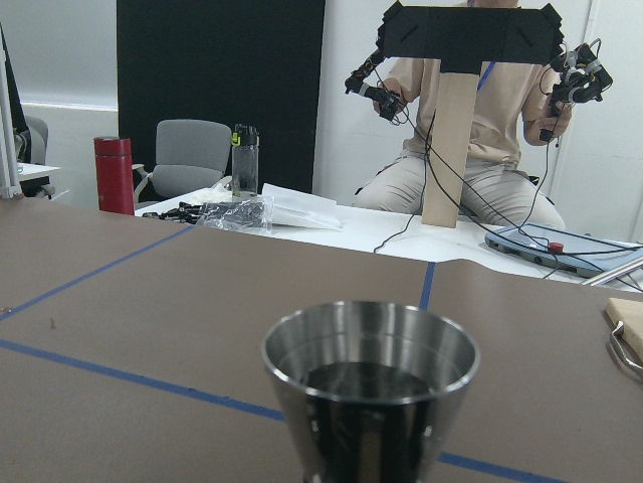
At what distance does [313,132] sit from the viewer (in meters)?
2.52

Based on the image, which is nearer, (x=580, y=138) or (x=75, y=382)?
(x=75, y=382)

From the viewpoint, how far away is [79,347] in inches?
16.82

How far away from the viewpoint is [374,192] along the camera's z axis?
4.957 feet

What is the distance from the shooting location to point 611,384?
0.42 m

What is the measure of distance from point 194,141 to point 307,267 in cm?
206.2

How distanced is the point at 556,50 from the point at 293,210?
73.4cm

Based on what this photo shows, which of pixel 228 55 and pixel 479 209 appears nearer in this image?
pixel 479 209

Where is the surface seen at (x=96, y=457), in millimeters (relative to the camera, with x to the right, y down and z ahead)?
(-148, 140, 305)

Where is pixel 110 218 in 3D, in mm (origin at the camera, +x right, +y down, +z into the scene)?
(-367, -44, 808)

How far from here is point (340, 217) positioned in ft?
4.26

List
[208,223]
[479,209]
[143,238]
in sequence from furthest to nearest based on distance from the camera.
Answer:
[479,209] → [208,223] → [143,238]

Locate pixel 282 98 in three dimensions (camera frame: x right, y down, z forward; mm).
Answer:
(-210, -781, 2499)

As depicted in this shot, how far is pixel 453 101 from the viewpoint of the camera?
118.9 centimetres

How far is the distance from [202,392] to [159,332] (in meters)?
0.11

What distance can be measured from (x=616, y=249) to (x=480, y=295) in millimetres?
674

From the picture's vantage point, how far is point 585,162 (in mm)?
2339

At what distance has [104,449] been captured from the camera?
0.31 meters

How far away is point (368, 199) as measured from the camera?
149.6cm

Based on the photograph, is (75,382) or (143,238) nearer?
(75,382)

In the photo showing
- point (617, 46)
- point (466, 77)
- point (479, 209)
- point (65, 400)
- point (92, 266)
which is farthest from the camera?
point (617, 46)

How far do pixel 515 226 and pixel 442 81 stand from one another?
1.361 ft

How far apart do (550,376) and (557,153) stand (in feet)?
7.35
